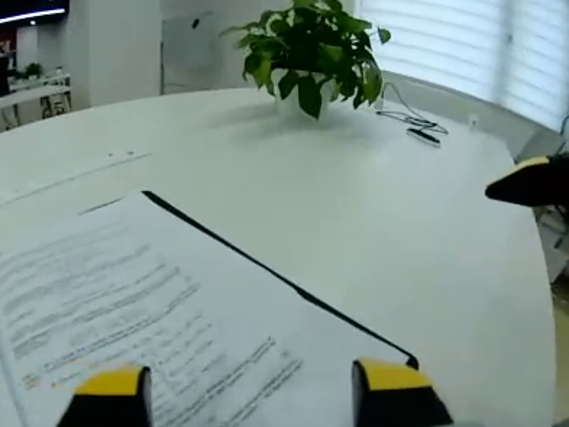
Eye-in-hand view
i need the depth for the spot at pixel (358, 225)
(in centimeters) Roughly 31.2cm.
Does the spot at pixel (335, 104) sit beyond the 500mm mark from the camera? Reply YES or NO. YES.
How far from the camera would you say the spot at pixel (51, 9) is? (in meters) Roughly 3.845m.
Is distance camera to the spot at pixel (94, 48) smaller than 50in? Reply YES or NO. NO.
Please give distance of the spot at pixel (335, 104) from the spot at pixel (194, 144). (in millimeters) Roughly 752mm.
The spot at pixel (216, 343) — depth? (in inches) Roughly 6.1in.
